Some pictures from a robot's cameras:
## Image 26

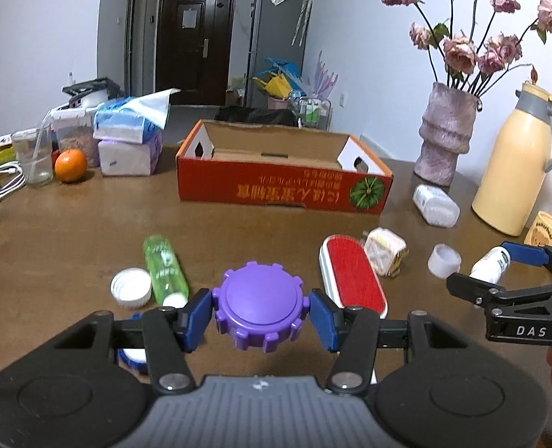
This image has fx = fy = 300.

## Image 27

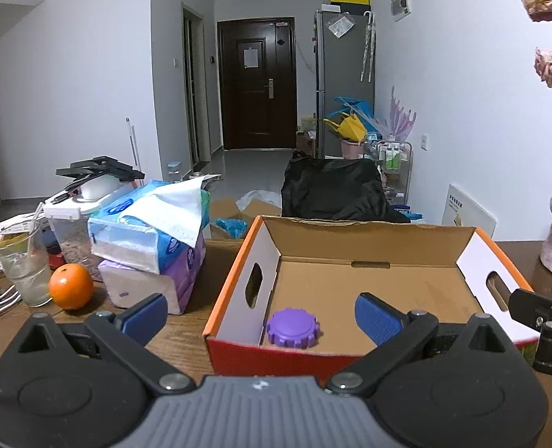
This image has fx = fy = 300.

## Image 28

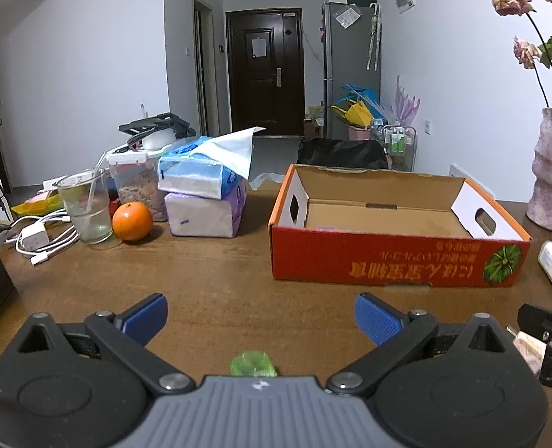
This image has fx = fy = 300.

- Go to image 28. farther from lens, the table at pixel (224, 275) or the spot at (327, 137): spot at (327, 137)
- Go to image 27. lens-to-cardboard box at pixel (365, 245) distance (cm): 39
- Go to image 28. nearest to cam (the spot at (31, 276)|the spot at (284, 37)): spot at (31, 276)
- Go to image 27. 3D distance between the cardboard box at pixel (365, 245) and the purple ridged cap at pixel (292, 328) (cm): 17
